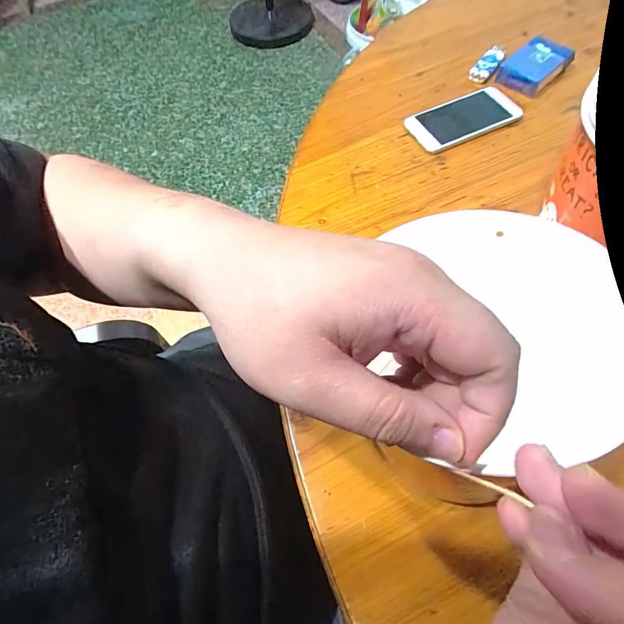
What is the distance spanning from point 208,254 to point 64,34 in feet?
8.876

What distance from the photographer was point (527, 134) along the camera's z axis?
0.464 m

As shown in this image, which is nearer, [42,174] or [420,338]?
[420,338]

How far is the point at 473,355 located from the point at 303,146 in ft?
1.352

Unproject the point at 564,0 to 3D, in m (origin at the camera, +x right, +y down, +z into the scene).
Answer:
(0.369, -0.454, 0.573)

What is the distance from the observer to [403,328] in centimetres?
13.4

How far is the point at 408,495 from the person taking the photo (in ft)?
0.981

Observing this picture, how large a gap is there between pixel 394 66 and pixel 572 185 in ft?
1.100

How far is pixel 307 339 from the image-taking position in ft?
0.455

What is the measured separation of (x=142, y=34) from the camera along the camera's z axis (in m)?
2.013

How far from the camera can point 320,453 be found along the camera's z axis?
0.318 m

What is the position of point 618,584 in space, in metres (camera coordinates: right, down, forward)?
(0.071, 0.064, 0.092)

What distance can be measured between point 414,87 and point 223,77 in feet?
5.317

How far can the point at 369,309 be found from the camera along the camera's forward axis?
13.2cm

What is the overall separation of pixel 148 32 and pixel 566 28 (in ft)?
7.150

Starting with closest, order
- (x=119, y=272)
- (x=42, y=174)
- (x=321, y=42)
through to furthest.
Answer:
(x=119, y=272) → (x=42, y=174) → (x=321, y=42)

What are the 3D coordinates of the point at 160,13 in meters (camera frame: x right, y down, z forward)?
(-0.826, -1.623, 2.142)

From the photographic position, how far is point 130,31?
2050 millimetres

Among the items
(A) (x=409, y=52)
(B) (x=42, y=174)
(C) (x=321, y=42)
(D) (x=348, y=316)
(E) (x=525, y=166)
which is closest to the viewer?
(D) (x=348, y=316)

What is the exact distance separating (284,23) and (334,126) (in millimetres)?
1759

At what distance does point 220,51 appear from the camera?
185.9 cm

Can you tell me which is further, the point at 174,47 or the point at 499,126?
the point at 174,47

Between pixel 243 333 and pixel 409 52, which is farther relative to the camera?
pixel 409 52
